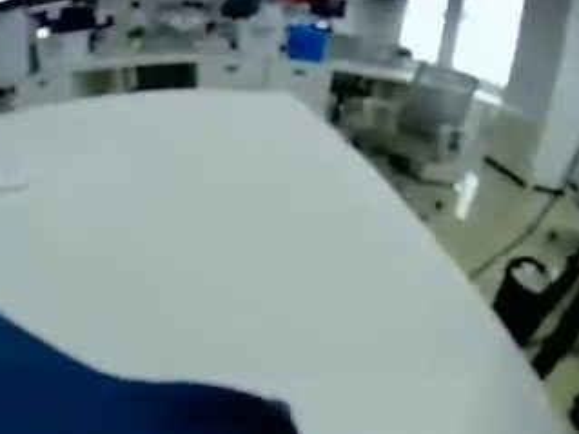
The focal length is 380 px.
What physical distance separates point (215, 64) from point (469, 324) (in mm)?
2263

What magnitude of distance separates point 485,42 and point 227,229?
5.75 meters

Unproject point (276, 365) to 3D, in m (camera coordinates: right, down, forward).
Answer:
(-0.007, 0.081, 0.197)

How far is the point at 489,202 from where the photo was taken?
2.80 m

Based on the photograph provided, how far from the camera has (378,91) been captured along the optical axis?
3.18m

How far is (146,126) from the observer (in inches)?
24.83

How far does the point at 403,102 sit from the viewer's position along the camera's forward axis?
2.39 meters

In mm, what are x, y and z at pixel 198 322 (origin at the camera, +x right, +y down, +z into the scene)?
(-56, 63, 222)

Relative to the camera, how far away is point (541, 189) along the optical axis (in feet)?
11.35

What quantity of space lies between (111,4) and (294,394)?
728.3cm

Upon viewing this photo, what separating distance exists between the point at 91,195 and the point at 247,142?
25.2cm

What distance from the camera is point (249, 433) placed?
12.5 cm

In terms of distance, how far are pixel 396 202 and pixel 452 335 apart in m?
0.21

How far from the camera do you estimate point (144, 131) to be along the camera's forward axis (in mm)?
599

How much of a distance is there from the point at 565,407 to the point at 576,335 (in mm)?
1120

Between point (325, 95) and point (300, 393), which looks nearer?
point (300, 393)

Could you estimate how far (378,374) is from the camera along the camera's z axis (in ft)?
0.64

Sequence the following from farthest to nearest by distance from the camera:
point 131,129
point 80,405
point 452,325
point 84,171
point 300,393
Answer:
1. point 131,129
2. point 84,171
3. point 452,325
4. point 300,393
5. point 80,405

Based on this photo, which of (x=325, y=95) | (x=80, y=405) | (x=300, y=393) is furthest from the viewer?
(x=325, y=95)

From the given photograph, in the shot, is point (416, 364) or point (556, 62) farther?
point (556, 62)

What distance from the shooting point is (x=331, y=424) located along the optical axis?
16.6cm

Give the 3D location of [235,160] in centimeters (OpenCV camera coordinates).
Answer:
(-6.8, -7.3, 48.2)

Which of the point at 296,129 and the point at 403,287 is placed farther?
the point at 296,129
